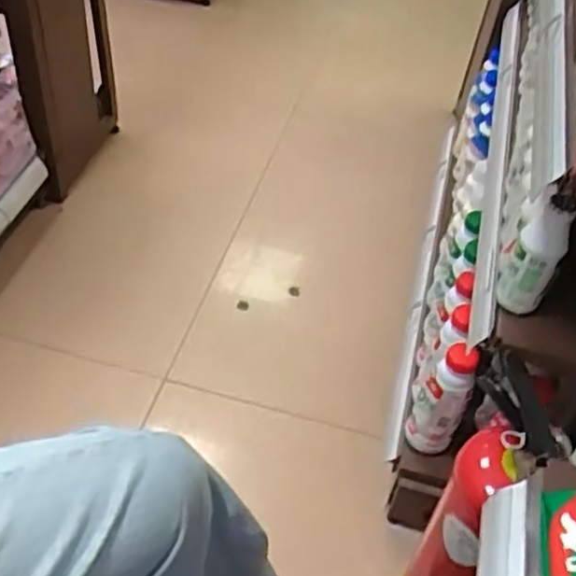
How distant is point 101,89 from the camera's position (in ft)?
5.129

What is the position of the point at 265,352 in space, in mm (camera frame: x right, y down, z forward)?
(-41, 118, 1319)

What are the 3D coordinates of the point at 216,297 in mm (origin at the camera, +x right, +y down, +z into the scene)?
(-137, 18, 1371)

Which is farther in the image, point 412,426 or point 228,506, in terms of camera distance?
point 412,426

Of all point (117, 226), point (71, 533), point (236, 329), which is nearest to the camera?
point (71, 533)

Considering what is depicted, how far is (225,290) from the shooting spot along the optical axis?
138.6 centimetres

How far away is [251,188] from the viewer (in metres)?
1.485

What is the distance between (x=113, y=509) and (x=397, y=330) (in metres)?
0.934

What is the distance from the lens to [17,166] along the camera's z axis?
1284 mm

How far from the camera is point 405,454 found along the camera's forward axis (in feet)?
3.305

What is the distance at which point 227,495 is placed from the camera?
2.035ft

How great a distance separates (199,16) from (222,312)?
1.156 metres

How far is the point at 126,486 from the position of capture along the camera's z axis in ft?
1.633

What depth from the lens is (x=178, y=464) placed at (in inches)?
20.61

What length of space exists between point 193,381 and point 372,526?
39.2 centimetres

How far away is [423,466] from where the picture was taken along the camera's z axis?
3.293ft

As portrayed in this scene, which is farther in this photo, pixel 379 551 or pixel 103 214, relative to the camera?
pixel 103 214

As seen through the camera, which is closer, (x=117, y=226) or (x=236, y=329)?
(x=236, y=329)

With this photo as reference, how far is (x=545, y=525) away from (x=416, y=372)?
619mm

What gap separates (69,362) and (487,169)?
742 mm

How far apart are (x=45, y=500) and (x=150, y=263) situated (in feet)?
3.218

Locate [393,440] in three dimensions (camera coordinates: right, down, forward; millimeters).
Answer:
(148, 213, 1004)

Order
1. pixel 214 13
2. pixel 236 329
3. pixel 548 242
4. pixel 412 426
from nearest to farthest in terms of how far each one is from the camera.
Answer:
pixel 548 242 → pixel 412 426 → pixel 236 329 → pixel 214 13
